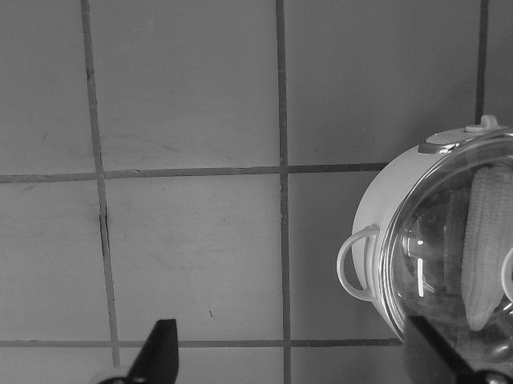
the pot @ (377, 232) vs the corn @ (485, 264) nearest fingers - the pot
